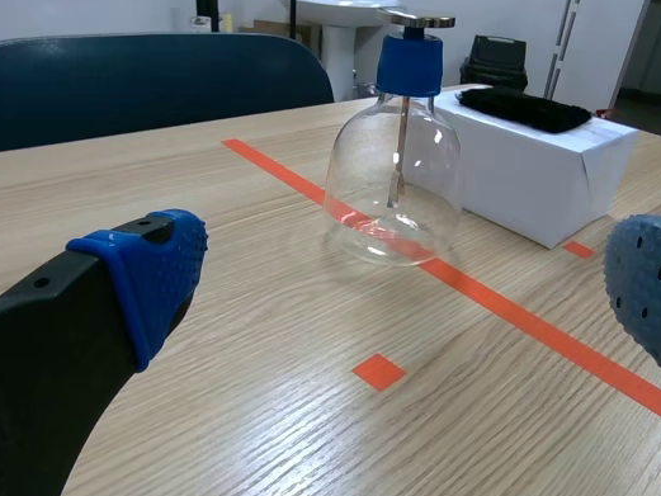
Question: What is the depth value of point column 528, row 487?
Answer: Approximately 20.4 centimetres.

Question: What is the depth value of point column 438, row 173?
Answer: Approximately 29.7 centimetres.

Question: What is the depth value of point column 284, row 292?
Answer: Approximately 30.6 centimetres.

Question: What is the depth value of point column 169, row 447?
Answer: Approximately 21.3 centimetres.

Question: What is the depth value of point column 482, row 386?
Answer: Approximately 25.0 centimetres.

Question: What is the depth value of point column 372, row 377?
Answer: Approximately 25.2 centimetres.

